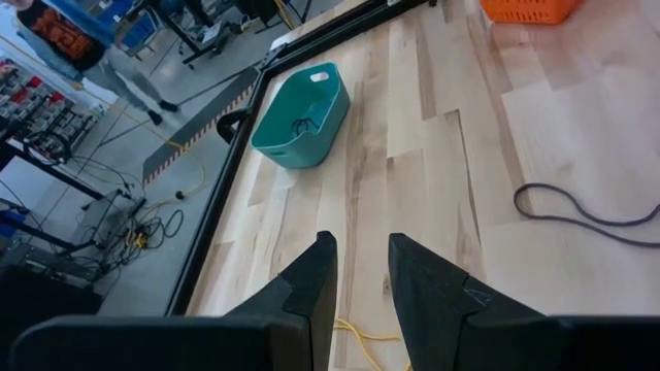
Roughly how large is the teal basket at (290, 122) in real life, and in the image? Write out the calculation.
True span: about 16.0 cm
Opposite edges: (278, 164), (335, 68)
Span in the image = sqrt((335 - 278)^2 + (164 - 68)^2) = 112 px
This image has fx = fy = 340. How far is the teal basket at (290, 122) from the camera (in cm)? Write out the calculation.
Depth = focal length * true span / span in the image = 340 * 16.0 / 112 = 48.6 cm
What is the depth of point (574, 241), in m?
0.241
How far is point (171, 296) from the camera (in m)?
0.433
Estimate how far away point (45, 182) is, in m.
3.571
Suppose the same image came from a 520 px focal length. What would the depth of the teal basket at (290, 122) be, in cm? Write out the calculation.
Depth = focal length * true span / span in the image = 520 * 16.0 / 112 = 74.3 cm
